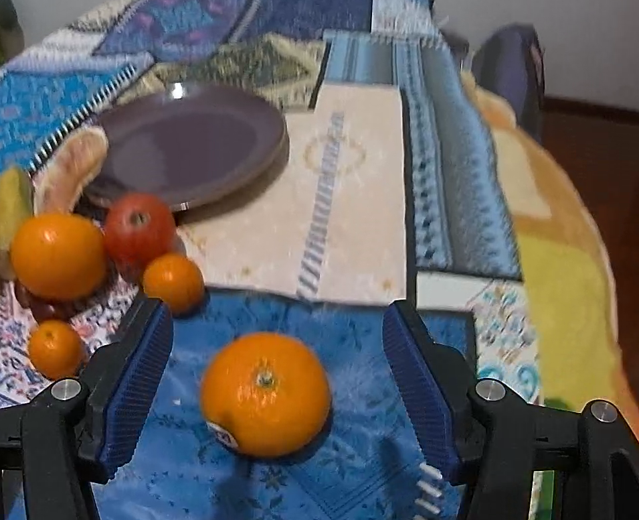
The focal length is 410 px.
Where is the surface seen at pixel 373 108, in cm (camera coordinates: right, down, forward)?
(5.6, -15.1, 39.8)

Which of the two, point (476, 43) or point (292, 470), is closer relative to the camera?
point (292, 470)

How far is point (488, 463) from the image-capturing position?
6.1 centimetres

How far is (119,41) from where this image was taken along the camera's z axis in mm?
507

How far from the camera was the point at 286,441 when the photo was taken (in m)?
0.18

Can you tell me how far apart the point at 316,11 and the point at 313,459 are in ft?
1.96

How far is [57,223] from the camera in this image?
8.54 inches

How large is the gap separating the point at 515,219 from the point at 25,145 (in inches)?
19.26

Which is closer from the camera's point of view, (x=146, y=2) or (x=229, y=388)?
(x=229, y=388)

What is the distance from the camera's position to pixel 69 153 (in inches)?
10.51

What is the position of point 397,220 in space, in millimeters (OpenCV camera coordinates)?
(58, -28, 303)

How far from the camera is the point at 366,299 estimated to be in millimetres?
259

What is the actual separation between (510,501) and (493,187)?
0.32 m

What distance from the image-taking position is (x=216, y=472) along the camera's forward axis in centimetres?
18.2

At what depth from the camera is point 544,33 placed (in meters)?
1.30

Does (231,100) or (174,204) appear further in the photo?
(231,100)

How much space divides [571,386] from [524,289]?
0.08m

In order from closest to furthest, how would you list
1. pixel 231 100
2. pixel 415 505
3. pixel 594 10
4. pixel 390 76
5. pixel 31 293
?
pixel 415 505 → pixel 31 293 → pixel 231 100 → pixel 390 76 → pixel 594 10

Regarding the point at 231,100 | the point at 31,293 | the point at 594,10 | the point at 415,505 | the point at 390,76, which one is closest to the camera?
the point at 415,505

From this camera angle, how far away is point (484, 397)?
7.6cm

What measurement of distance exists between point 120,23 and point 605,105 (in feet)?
6.62

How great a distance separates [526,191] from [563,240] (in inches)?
2.22

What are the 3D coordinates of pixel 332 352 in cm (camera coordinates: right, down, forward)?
(0.8, 5.4, 23.6)
